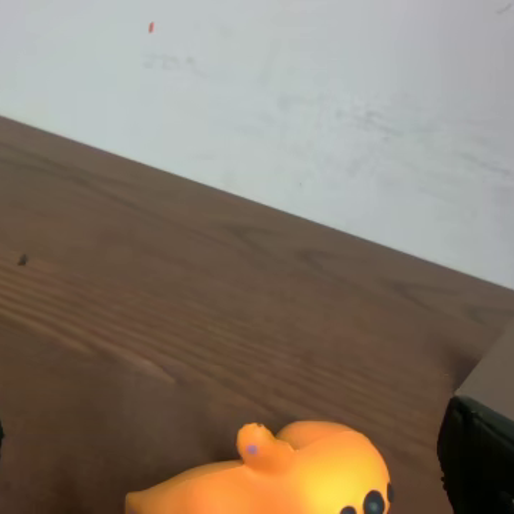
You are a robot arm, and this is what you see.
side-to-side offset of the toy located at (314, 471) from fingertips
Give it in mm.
right 48 mm
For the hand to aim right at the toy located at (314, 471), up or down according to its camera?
down
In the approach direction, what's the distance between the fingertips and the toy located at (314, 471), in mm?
76 mm
